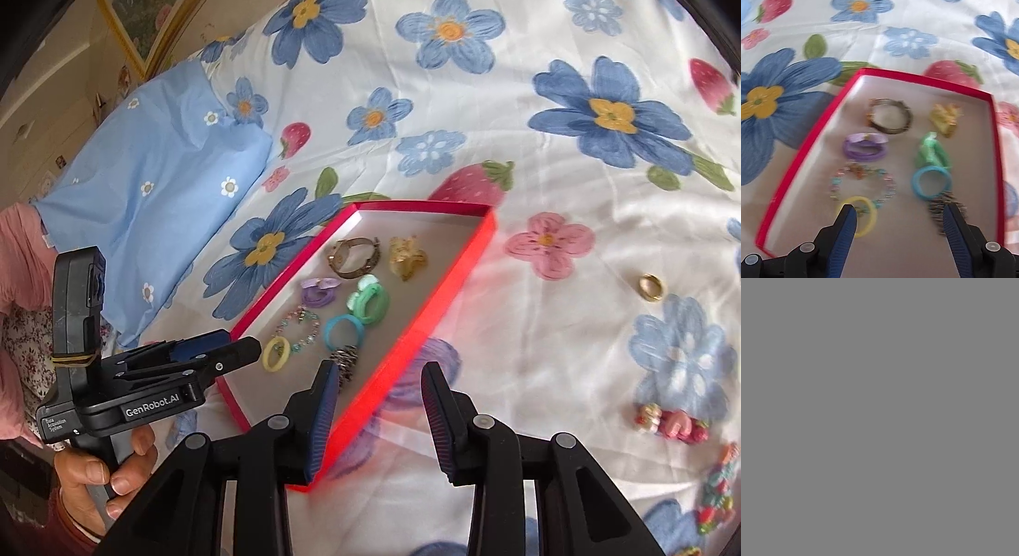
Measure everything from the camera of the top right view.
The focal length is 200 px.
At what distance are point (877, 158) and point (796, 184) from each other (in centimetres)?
10.2

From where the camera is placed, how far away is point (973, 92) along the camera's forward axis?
0.314m

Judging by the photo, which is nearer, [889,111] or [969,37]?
[889,111]

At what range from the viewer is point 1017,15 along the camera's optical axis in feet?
1.463

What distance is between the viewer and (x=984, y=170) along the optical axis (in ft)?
0.777

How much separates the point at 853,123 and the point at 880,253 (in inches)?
7.04

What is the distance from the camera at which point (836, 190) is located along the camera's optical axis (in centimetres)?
22.1

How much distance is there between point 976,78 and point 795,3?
1.717 feet

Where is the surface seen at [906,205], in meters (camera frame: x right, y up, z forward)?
(0.028, -0.071, 0.210)

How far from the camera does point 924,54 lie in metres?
0.419

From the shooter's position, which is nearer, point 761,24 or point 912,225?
point 912,225

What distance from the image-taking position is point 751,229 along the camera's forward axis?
0.178 m

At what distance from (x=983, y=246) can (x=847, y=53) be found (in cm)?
41.1

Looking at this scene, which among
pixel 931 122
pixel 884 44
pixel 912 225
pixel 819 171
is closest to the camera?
pixel 912 225

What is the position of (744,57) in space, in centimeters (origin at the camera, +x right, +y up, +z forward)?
(-32.6, 19.9, 37.9)

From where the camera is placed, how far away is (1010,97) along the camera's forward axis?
34.2 centimetres

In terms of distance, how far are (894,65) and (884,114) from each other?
15.1cm

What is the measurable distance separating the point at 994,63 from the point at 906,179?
38.4 centimetres

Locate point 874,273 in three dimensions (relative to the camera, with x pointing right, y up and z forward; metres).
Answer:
(-0.008, -0.125, 0.162)

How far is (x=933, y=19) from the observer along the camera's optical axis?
47.0 centimetres

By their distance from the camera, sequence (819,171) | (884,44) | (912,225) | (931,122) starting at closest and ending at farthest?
(912,225), (819,171), (931,122), (884,44)

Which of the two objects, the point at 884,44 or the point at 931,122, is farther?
the point at 884,44

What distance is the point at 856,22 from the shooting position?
1.410 feet
